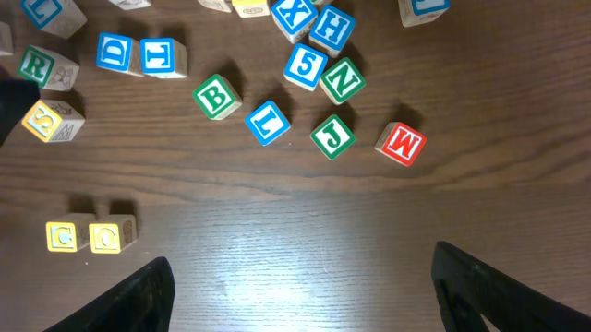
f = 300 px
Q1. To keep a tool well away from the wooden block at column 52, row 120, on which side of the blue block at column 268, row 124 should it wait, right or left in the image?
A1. right

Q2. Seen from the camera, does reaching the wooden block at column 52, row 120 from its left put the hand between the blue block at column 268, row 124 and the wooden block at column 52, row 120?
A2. no

